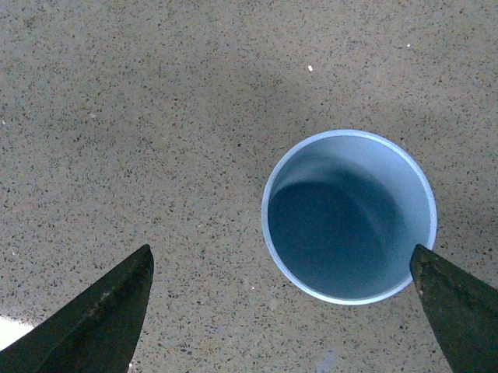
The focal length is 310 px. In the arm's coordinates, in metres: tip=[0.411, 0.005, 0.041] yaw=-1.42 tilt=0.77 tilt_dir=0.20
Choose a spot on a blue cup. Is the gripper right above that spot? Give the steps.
Blue cup: at (348, 210)
Where the gripper would land: (271, 259)
Error right in the picture ≈ 0.063 m
Error up in the picture ≈ 0.041 m
Picture right, in the arm's axes = (cos(yaw), sin(yaw)) = (cos(-1.42), sin(-1.42)) = (0.150, -0.989)
Picture up, in the arm's axes = (-sin(yaw), cos(yaw)) = (0.989, 0.150)
Move = error right × picture right + error up × picture up = 0.063 × (0.150, -0.989) + 0.041 × (0.989, 0.150) = (0.050, -0.056) m
Target = tip + move = (0.411, 0.005) + (0.050, -0.056) = (0.461, -0.051) m
Length of the move = √(0.050² + (-0.056)²) = 0.075 m
Lined up (within 0.02 m)? 0.075 ≥ 0.02, so no
